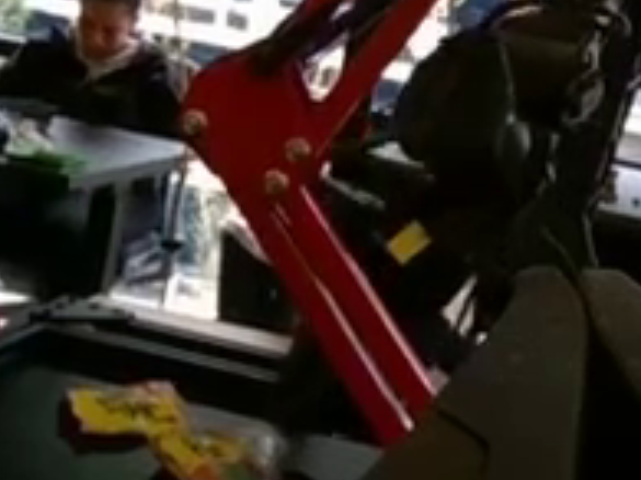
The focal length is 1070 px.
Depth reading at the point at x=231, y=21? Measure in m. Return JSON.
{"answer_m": 3.31}
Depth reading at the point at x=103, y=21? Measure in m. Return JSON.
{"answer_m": 2.91}
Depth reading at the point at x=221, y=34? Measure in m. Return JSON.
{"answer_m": 3.32}
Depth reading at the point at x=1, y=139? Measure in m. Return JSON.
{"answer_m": 2.16}
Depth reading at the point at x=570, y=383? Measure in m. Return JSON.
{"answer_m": 0.08}
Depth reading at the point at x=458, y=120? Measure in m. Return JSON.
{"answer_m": 0.53}
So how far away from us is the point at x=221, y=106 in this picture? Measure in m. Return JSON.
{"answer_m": 0.37}
